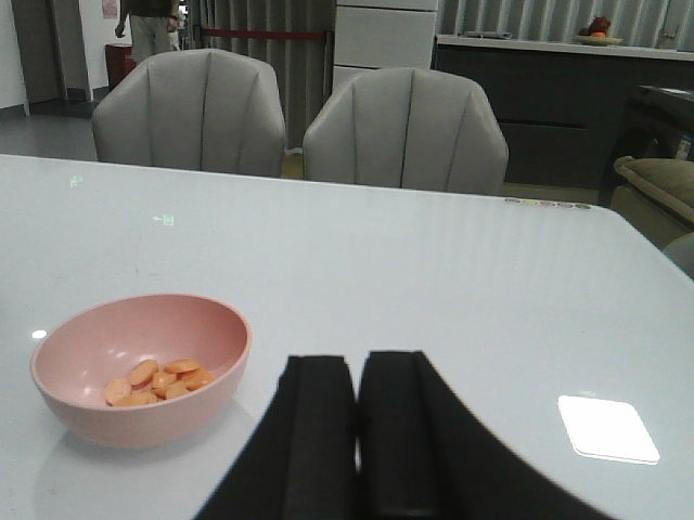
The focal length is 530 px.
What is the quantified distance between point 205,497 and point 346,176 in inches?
42.22

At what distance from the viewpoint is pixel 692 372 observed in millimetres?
477

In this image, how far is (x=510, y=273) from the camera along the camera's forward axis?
64.4 centimetres

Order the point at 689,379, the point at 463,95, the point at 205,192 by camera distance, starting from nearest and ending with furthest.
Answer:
the point at 689,379 → the point at 205,192 → the point at 463,95

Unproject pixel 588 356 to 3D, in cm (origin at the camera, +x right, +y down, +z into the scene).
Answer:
(22.2, 9.9, 48.7)

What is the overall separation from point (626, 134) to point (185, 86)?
1.642 metres

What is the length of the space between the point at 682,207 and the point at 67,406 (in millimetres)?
1405

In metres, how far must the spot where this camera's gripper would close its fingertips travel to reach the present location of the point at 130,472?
0.273

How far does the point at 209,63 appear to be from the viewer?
4.697ft

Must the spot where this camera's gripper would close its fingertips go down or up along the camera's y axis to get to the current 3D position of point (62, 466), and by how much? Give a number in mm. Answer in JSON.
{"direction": "down", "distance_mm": 103}

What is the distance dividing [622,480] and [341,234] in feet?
1.470

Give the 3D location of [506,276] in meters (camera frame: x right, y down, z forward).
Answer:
(0.194, 0.035, 0.633)

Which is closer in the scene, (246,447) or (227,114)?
(246,447)

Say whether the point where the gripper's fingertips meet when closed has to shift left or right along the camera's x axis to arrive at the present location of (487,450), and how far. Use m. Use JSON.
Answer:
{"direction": "right", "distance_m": 0.018}

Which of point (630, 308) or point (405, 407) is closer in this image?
point (405, 407)

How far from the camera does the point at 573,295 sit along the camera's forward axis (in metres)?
0.600

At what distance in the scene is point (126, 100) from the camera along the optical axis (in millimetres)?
1352

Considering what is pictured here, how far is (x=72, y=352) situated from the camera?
37.3cm

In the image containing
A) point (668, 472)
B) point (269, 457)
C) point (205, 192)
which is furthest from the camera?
point (205, 192)

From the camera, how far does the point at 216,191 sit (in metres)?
0.860

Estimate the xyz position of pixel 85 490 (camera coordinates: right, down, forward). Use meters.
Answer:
(-0.151, 0.142, 0.316)

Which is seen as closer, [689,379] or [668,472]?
[668,472]

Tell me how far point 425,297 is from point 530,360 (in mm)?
131

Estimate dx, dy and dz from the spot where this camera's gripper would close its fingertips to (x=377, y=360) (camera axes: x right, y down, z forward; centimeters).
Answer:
(0.4, -0.9, -1.0)

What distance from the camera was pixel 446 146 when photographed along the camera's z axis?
130.7 centimetres

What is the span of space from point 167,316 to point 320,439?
0.362 metres

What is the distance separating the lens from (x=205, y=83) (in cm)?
142.6
